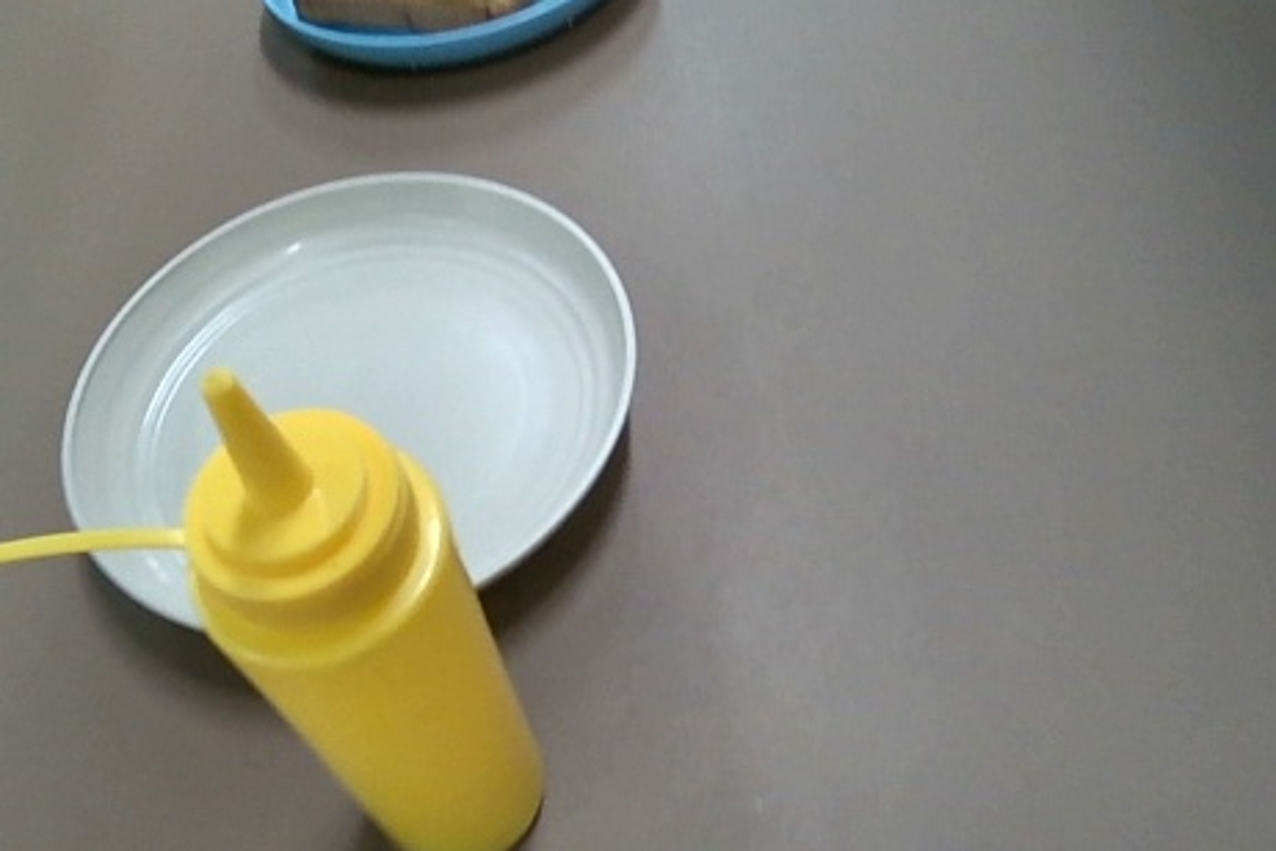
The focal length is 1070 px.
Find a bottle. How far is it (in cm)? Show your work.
Location: (330, 581)
Edge pixels: (233, 662), (465, 572)
Size in the image = √((465 - 233)² + (662 - 572)²) = 249 px
Actual size ≈ 4.5 cm
Distance = focal length · actual size / size in the image = 1070 · 4.5 / 249 = 19.3 cm
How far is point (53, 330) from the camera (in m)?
0.44
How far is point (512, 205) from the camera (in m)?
0.40
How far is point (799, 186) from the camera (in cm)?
40.6
